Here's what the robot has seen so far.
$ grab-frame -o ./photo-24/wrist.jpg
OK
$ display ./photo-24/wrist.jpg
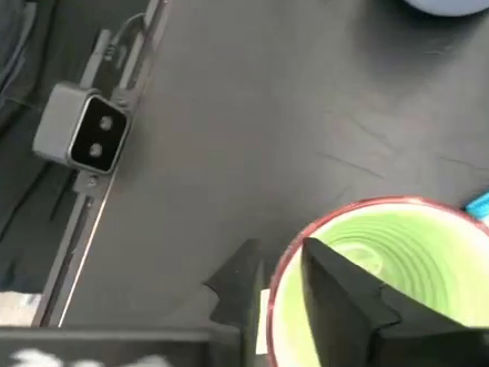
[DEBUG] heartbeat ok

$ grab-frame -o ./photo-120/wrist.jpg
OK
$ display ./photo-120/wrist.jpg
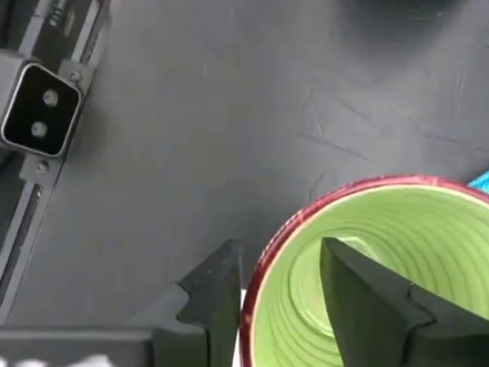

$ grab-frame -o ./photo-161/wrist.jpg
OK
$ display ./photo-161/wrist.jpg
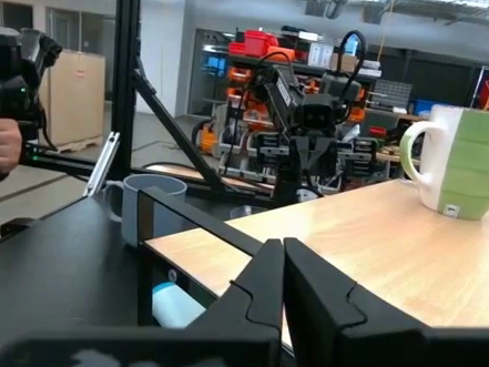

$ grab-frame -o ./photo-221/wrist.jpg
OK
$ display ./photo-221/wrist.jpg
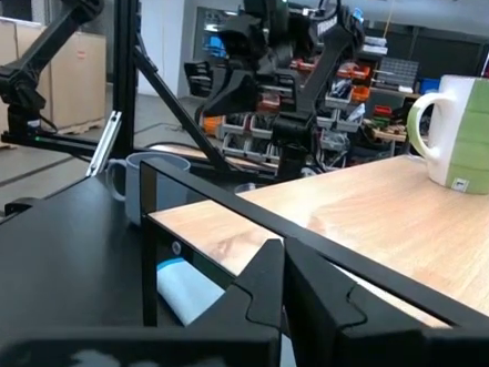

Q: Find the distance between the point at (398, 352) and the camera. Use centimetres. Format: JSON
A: {"result_cm": 3.7}
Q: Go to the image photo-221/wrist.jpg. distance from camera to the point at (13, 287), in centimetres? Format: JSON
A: {"result_cm": 34.7}
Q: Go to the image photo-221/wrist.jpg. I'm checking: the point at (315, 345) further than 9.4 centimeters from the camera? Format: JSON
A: {"result": false}
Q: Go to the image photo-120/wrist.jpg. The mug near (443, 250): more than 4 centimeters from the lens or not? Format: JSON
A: {"result": true}
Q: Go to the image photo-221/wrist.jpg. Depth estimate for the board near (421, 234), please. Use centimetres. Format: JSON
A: {"result_cm": 24.1}
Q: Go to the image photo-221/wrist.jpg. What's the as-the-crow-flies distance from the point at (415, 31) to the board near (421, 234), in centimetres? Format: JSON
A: {"result_cm": 403.7}
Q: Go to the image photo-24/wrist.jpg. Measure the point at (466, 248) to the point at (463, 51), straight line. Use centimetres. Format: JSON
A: {"result_cm": 15.6}
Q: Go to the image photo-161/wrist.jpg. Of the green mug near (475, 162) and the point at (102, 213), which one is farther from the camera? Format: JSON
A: {"result": "point at (102, 213)"}
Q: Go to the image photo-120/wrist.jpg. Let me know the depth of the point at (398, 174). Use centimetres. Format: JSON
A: {"result_cm": 19.2}
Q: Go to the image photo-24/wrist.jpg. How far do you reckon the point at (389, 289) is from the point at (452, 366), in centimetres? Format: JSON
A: {"result_cm": 3.3}
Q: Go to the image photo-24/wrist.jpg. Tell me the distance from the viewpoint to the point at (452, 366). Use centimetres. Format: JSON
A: {"result_cm": 3.6}
